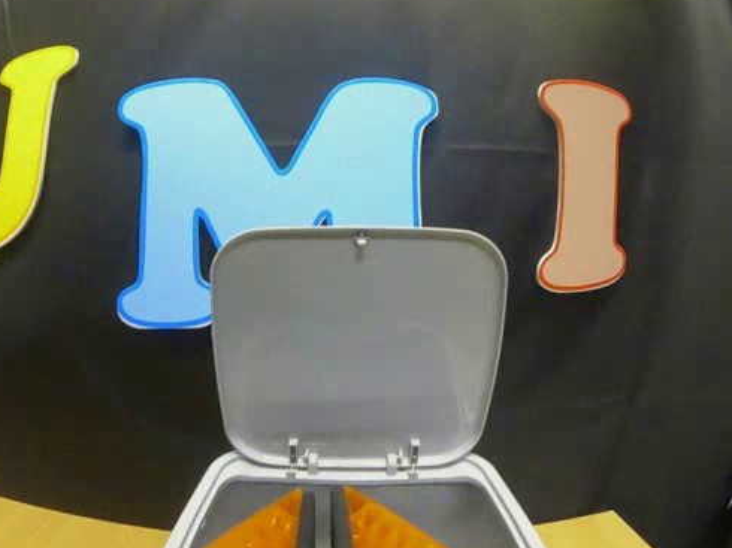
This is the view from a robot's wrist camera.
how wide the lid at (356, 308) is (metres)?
0.194 m
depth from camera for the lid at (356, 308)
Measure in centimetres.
30.7 cm
